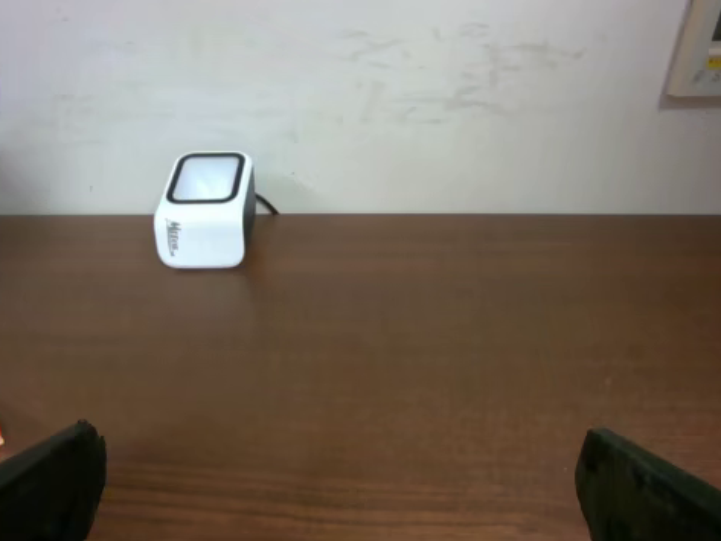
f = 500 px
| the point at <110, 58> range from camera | 54.2 cm. |
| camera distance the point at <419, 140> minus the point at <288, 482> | 30.1 cm. |
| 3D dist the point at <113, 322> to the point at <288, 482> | 23.4 cm. |
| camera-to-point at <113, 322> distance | 42.1 cm. |
